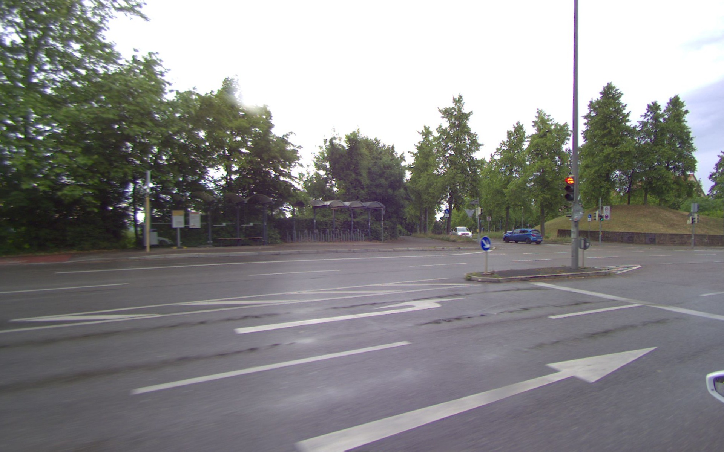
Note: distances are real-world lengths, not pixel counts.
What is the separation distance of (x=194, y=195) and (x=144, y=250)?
22.0 ft

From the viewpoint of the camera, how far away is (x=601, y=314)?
640 cm

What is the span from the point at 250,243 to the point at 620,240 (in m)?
35.7

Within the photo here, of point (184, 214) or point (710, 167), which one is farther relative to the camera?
point (710, 167)

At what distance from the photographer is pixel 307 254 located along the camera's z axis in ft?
55.3

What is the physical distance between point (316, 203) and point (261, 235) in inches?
175

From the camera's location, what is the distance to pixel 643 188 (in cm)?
4732

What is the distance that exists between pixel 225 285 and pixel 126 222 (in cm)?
1688

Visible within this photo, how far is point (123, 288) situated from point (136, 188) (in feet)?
46.1

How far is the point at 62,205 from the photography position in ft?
53.6

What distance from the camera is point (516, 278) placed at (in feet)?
33.6

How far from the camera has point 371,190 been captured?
99.0 ft

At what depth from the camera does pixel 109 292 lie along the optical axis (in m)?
7.43

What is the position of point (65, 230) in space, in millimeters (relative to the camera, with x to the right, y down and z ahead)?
(-13450, 64, 16663)

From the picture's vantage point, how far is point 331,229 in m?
26.9

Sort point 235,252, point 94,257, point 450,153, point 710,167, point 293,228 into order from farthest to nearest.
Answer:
point 710,167 → point 450,153 → point 293,228 → point 235,252 → point 94,257

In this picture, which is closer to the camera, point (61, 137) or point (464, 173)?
point (61, 137)

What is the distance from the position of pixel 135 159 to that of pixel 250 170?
274 inches

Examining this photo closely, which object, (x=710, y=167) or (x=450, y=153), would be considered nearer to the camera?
(x=450, y=153)

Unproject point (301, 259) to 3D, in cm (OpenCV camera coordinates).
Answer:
(-251, 116, 1465)

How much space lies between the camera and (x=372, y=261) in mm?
14491

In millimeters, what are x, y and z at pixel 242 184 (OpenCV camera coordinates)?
(-7176, -2514, 21824)

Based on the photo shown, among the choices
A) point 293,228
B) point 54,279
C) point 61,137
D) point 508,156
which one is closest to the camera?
point 54,279
